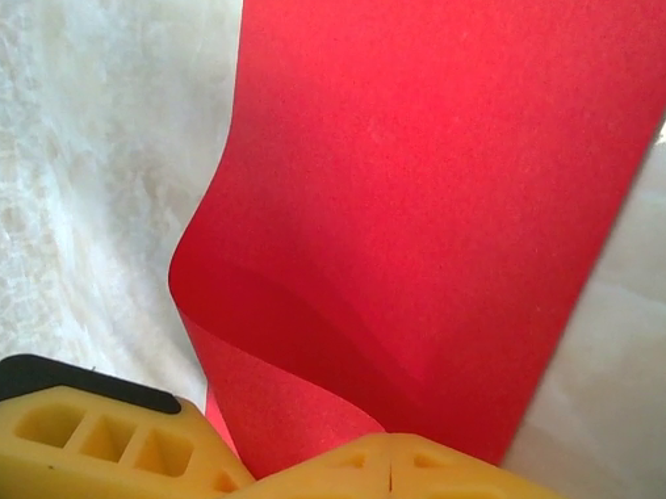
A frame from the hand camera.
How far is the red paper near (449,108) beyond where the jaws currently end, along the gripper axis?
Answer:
1.8cm from the fingertips.
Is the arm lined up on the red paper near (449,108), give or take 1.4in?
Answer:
No
